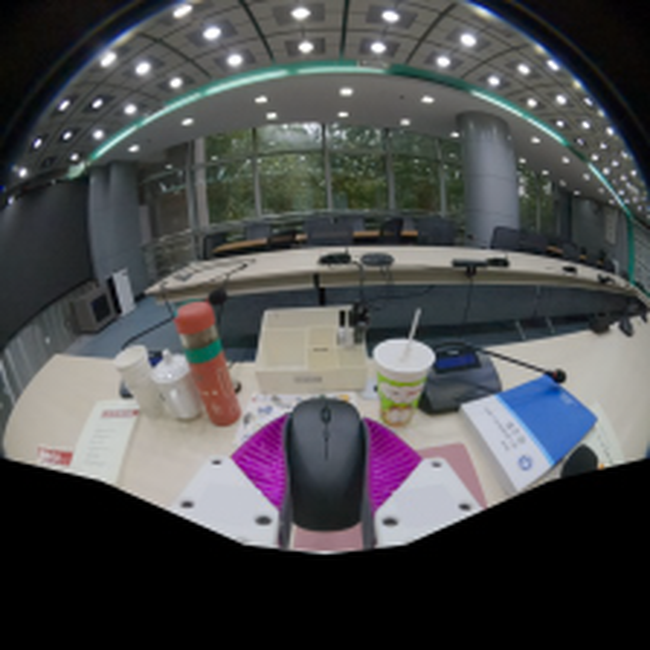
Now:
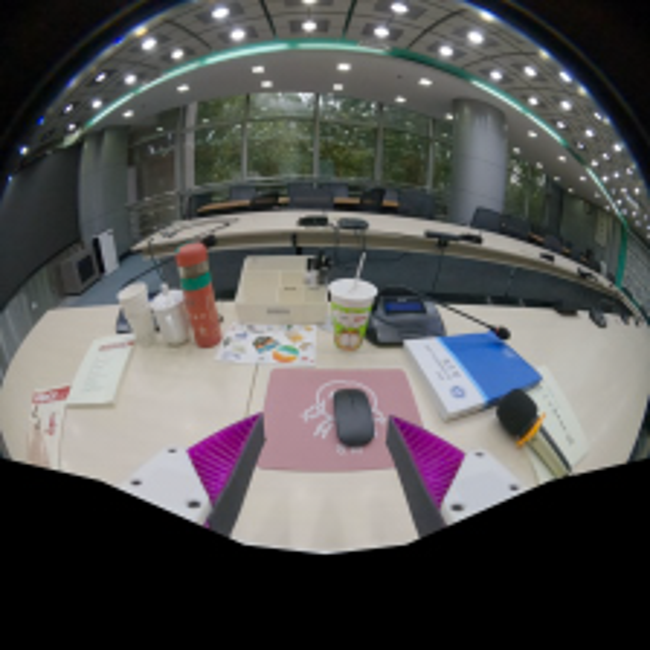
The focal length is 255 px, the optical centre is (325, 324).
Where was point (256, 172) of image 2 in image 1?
[271, 210]
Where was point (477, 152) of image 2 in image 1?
[487, 168]
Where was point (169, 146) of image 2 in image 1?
[180, 184]
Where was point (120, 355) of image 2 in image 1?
[124, 426]
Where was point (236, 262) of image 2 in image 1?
[257, 307]
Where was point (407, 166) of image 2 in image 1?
[419, 192]
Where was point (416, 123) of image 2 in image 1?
[422, 146]
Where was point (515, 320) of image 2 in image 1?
[559, 352]
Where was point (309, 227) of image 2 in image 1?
[331, 266]
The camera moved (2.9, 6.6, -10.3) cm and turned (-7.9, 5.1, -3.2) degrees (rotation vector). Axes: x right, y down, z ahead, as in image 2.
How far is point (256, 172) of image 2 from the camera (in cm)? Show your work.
Match in image 1: (271, 210)
Lens distortion: too large to triangulate
Depth ≈ 427.9 cm
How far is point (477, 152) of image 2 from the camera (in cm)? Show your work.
Match in image 1: (487, 168)
Lens distortion: too large to triangulate
Depth ≈ 265.3 cm
